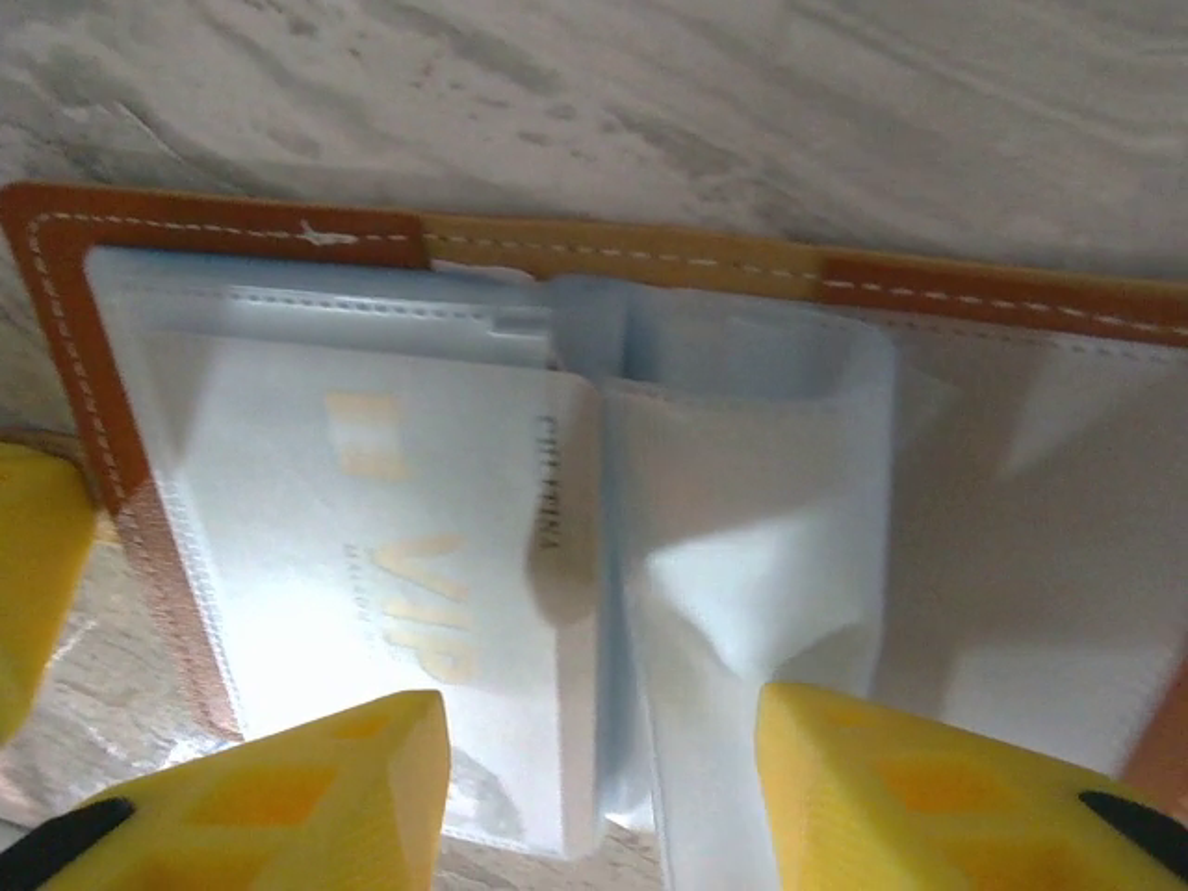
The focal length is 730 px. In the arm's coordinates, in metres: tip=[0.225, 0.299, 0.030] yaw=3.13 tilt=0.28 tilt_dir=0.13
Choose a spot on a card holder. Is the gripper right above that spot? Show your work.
Card holder: at (743, 483)
Going straight down, the gripper lands at: (613, 694)
Gap right in the picture: about 0.015 m
Gap up in the picture: about 0.034 m
Picture right, in the arm's axes = (cos(yaw), sin(yaw)) = (cos(3.13), sin(3.13)) = (-1.000, 0.012)
Picture up, in the arm's axes = (-sin(yaw), cos(yaw)) = (-0.012, -1.000)
Move = gap right * picture right + gap up * picture up = 0.015 * (-1.000, 0.012) + 0.034 * (-0.012, -1.000) = (-0.015, -0.034) m
Goal = tip + move = (0.225, 0.299) + (-0.015, -0.034) = (0.210, 0.265) m
Distance to move = sqrt((-0.015)^2 + (-0.034)^2) = 0.037 m
Lined up (within 0.02 m)? 0.037 >= 0.02, so no
